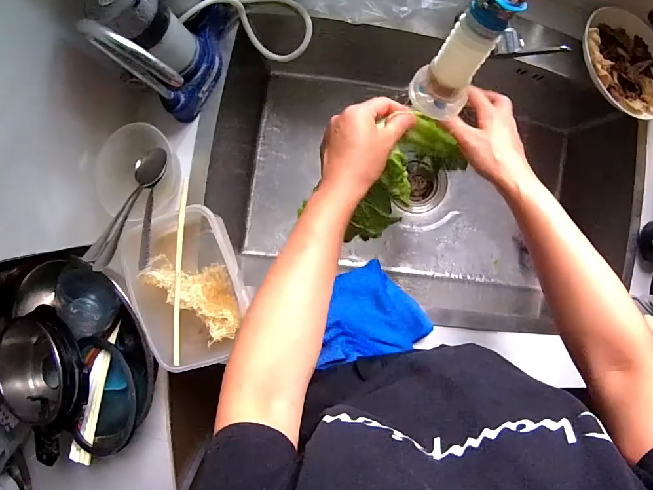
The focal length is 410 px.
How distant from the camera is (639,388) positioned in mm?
225

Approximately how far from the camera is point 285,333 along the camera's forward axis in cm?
32.3

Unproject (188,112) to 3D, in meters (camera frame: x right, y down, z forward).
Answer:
(-0.172, -0.161, 0.454)

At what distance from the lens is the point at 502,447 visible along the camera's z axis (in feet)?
0.71

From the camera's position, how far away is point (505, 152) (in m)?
0.35

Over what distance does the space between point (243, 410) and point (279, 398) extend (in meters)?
0.03

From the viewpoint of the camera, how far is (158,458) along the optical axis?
502 mm

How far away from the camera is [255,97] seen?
25.65 inches

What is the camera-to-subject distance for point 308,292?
34.1cm

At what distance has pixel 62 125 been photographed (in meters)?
0.38

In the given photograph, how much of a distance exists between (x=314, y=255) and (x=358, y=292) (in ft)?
0.48

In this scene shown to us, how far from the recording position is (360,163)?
14.25 inches

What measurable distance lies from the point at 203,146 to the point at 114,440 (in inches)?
14.94

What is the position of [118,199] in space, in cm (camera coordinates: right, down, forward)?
(-25.3, -5.8, 44.0)

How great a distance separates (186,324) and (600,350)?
0.47 metres

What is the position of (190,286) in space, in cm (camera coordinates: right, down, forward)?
(-15.1, 4.3, 42.8)
